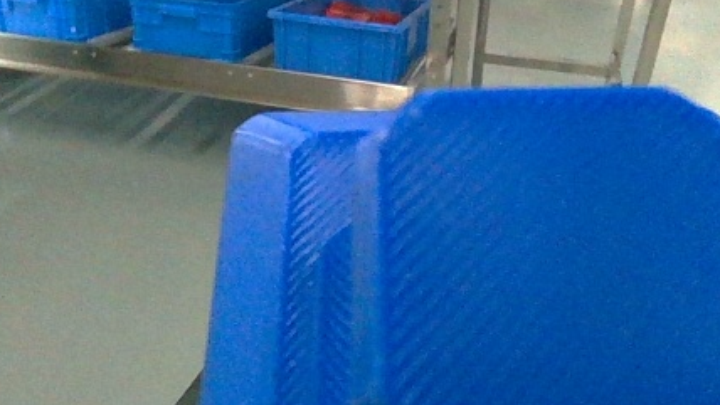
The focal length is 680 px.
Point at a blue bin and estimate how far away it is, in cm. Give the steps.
Location: (338, 47)
Edge pixels: (275, 21), (418, 40)
Size in pixels = sqrt((418 - 275)**2 + (40 - 21)**2) = 144 px
Actual size ~ 37.7 cm
Distance from the camera = focal length * actual size / size in pixels = 680 * 37.7 / 144 = 178.0 cm
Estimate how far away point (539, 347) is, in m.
0.061
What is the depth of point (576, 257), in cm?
6.5
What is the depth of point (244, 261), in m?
0.082
